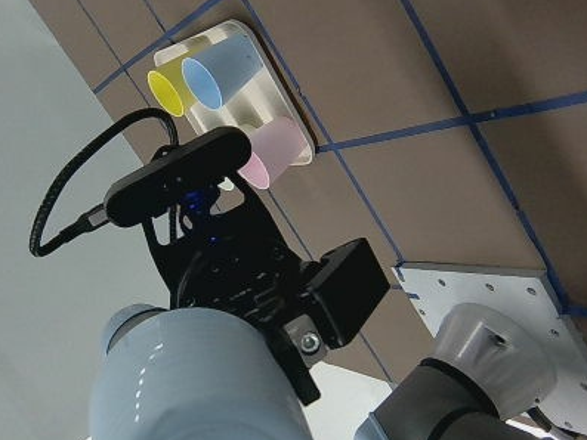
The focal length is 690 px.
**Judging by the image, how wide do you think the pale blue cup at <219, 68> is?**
2.7 inches

